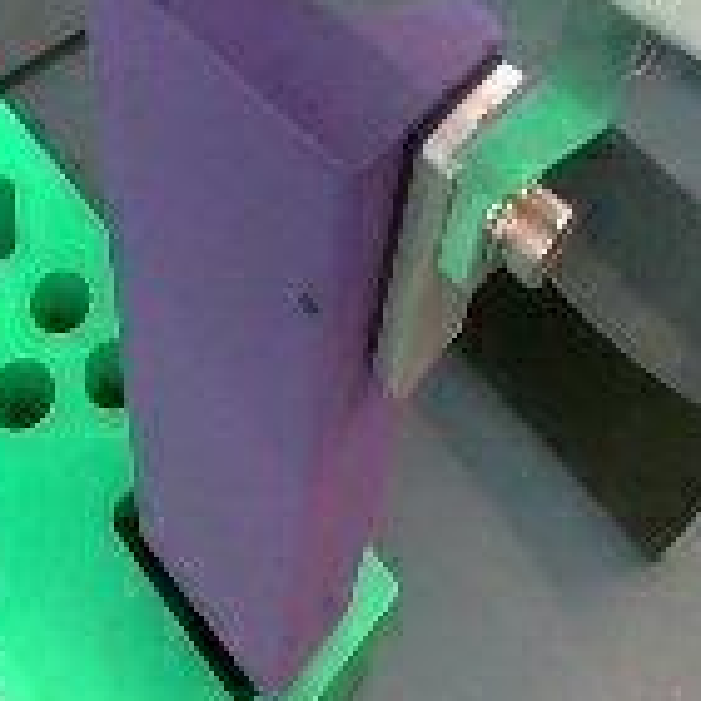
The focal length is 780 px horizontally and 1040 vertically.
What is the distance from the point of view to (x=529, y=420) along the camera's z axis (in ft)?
1.110

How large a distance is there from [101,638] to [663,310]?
0.269 m

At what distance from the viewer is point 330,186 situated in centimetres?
10.5

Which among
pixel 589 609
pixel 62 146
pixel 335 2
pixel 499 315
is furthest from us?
pixel 335 2

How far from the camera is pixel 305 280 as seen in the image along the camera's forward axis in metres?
0.120

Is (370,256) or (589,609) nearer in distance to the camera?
(370,256)

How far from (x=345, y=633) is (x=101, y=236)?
0.142 m

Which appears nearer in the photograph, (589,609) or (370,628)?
(370,628)

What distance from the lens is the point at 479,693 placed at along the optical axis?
28.3cm

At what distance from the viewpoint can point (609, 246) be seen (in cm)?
37.8

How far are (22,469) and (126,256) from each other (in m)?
0.108

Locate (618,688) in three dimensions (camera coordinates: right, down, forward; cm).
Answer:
(9.4, 9.1, 29.3)

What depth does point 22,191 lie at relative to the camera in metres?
0.287

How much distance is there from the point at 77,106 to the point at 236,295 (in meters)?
0.288

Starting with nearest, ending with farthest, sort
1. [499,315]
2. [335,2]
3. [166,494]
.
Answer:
[166,494] < [499,315] < [335,2]

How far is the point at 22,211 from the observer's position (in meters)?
0.282

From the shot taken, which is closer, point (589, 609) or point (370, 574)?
point (370, 574)

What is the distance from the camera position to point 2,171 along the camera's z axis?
29.0cm

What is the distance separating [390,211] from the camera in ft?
0.375

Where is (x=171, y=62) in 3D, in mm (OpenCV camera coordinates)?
(-27, -33, 116)

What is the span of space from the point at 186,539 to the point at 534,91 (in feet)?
0.438

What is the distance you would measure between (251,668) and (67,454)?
8.1cm

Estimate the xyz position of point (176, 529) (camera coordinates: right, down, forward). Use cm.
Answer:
(-4.7, 3.6, 20.6)
